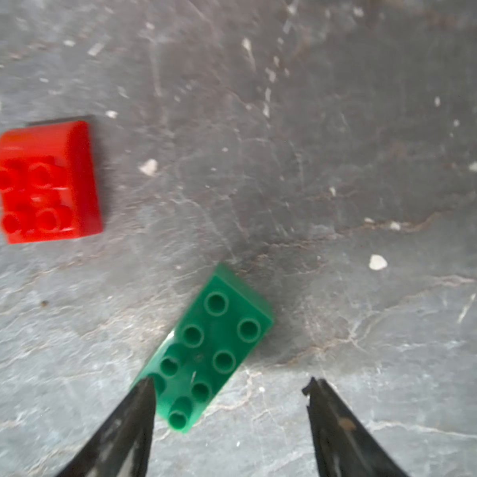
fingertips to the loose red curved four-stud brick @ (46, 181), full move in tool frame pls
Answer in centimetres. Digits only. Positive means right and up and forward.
(-7.7, +5.9, +4.1)

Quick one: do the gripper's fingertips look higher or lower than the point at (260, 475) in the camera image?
higher

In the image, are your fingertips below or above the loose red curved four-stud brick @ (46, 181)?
below

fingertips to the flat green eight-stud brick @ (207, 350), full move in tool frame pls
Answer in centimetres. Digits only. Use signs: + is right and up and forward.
(-1.2, +0.4, +1.3)

